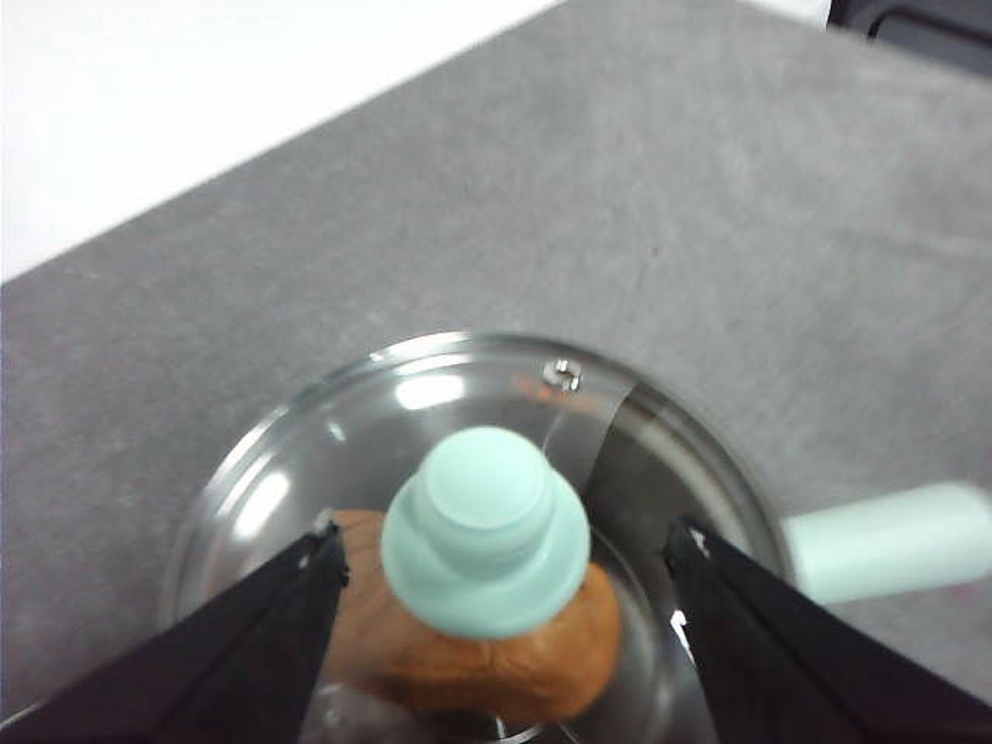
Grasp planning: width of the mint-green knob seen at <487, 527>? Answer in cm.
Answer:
4.5
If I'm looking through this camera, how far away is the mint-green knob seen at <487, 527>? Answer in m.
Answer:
0.147
